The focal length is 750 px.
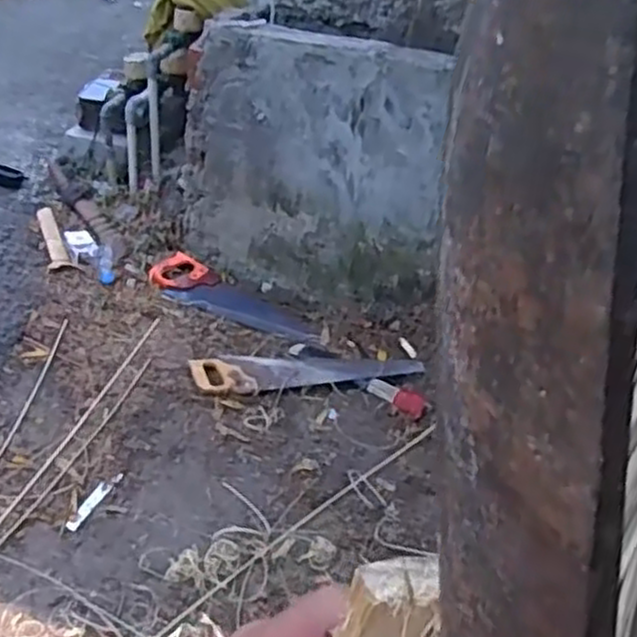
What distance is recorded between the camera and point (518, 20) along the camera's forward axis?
1.756 m

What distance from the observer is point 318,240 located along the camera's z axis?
190.4cm

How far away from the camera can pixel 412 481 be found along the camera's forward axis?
155.0cm

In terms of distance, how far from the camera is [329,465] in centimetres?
154.1

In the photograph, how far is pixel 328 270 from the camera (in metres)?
1.942

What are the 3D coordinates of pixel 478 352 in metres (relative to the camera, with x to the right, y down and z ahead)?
(0.363, 0.078, 1.798)

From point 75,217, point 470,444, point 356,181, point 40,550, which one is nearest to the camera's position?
point 40,550

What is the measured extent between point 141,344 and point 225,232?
41.7cm

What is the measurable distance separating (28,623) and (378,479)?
704mm

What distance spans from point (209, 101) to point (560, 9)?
814 mm

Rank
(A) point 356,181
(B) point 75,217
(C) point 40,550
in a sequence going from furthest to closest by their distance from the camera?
(B) point 75,217 → (A) point 356,181 → (C) point 40,550

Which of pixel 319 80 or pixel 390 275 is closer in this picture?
pixel 319 80

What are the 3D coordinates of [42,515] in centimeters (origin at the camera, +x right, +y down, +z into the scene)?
(-50.4, 35.9, 133.3)

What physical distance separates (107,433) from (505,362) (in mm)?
901

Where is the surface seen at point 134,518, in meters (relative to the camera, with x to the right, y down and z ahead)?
(-0.339, 0.367, 1.361)

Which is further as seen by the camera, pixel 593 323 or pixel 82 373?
pixel 593 323

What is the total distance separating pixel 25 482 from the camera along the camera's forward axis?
1.380 metres

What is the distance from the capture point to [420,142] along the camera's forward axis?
1697 millimetres

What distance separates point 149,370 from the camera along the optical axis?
166.4 centimetres

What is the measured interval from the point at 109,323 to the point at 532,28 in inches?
46.59

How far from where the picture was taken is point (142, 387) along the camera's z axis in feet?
5.337

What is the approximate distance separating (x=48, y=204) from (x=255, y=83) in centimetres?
70.4

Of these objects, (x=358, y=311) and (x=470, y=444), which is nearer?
(x=470, y=444)
